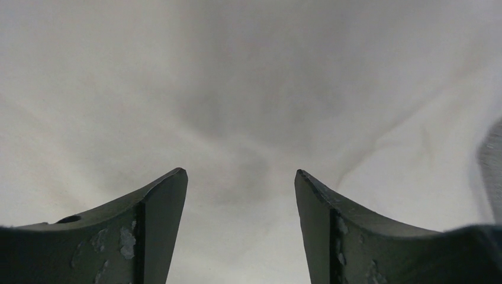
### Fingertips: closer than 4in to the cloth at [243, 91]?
Yep

